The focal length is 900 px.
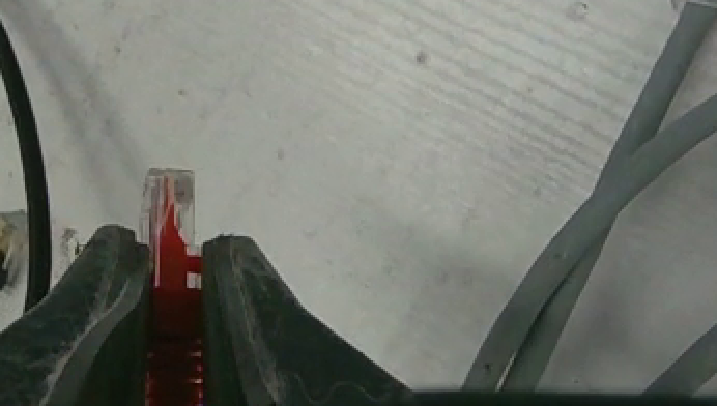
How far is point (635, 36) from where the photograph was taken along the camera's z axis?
220mm

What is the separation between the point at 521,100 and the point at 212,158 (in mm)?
86

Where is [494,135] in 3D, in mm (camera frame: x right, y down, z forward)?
(32, -17, 231)

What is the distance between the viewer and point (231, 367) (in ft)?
0.295

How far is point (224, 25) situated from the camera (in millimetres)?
254

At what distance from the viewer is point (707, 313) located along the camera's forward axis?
21.7cm

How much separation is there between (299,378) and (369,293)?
15.5 cm

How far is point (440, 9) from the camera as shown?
0.770ft

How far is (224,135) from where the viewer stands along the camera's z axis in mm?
255

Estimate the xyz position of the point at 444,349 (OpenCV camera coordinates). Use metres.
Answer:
(0.020, 0.036, 0.236)

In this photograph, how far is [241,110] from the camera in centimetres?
25.3

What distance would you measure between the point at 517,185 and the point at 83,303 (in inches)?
5.70

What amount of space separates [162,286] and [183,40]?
0.453 ft

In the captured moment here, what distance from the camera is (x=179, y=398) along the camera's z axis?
0.133 meters

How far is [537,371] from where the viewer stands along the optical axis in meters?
0.216

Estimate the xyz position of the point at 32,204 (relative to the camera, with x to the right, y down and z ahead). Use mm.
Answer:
(-98, 1, 260)

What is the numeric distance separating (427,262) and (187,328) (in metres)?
0.111
